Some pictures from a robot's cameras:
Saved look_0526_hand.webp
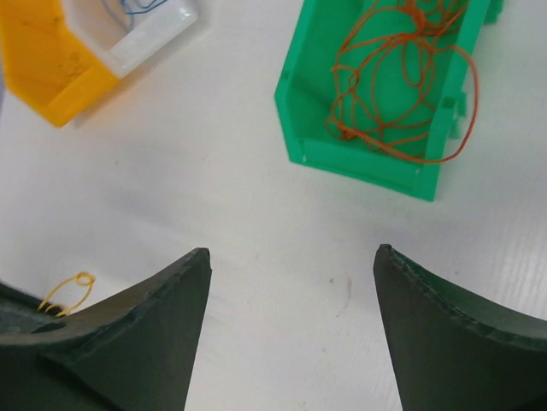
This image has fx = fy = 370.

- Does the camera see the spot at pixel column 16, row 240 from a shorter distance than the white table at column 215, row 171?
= No
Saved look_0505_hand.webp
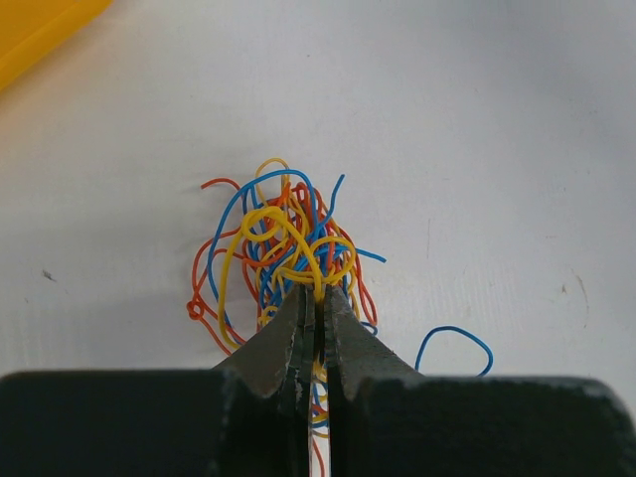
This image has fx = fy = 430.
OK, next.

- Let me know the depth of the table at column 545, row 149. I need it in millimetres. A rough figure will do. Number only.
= 298
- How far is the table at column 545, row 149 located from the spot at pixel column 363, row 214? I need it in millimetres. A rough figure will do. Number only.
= 149
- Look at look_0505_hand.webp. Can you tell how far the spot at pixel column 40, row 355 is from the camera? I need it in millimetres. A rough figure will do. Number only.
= 197
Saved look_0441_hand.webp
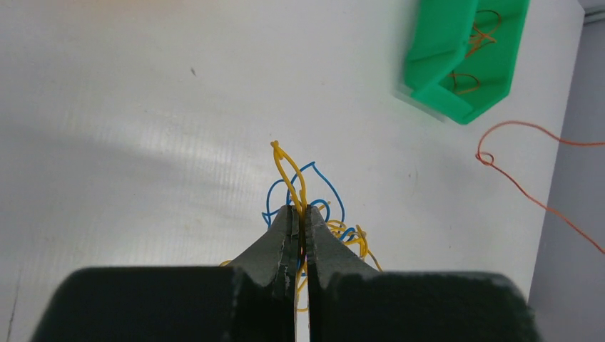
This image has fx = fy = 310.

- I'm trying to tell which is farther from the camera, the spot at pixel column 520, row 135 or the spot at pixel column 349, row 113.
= spot at pixel column 520, row 135
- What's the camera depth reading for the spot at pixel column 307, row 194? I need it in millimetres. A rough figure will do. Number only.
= 331
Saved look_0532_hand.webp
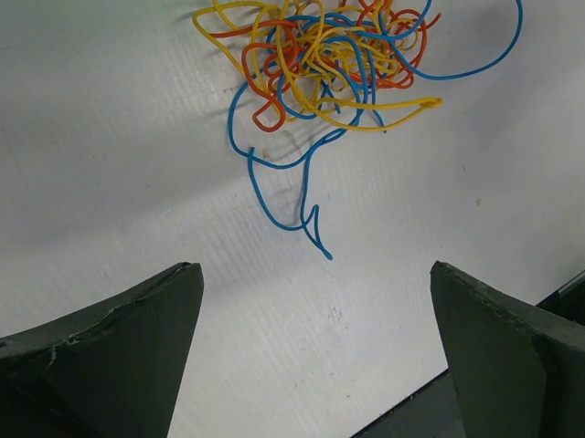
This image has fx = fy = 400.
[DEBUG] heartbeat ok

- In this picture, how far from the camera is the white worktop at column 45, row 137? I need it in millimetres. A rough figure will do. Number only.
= 163
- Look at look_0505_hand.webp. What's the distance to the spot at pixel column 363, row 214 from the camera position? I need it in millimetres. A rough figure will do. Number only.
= 252
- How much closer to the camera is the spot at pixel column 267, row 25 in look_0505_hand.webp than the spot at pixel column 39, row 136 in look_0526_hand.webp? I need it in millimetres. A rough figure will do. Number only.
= 298
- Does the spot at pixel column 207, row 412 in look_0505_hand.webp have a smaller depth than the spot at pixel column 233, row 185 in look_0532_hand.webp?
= Yes
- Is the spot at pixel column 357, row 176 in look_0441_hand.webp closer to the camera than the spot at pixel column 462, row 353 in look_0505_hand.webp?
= No
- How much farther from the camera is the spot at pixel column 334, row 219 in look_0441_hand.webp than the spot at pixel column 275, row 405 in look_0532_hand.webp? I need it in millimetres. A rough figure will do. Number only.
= 98
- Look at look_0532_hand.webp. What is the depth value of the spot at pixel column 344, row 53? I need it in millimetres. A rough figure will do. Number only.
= 185
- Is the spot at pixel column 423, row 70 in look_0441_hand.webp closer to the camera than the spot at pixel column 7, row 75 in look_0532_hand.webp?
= No
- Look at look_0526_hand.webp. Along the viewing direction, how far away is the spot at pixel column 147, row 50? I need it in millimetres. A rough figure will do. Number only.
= 403
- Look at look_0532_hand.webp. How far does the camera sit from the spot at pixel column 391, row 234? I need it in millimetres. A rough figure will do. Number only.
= 249
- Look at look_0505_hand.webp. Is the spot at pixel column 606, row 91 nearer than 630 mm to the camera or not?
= Yes
